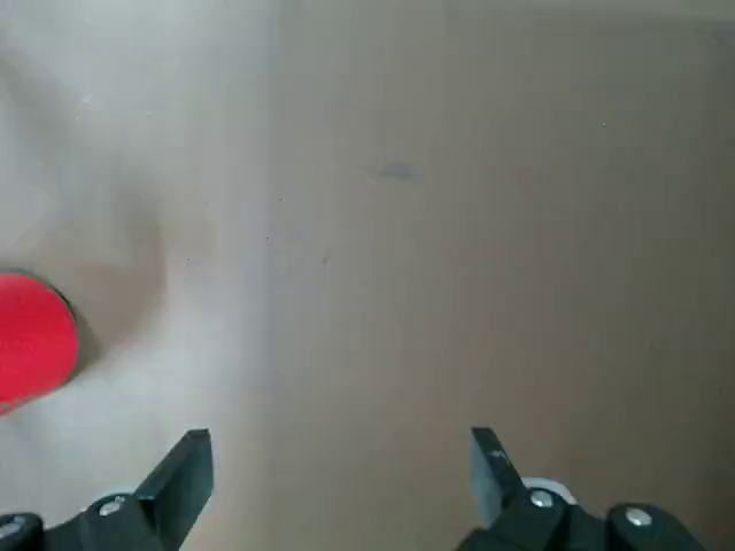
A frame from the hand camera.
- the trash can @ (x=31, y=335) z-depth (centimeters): 54
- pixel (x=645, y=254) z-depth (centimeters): 60
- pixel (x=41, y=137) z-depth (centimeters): 60
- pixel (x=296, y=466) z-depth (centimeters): 65
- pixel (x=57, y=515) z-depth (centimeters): 67
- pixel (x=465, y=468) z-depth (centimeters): 65
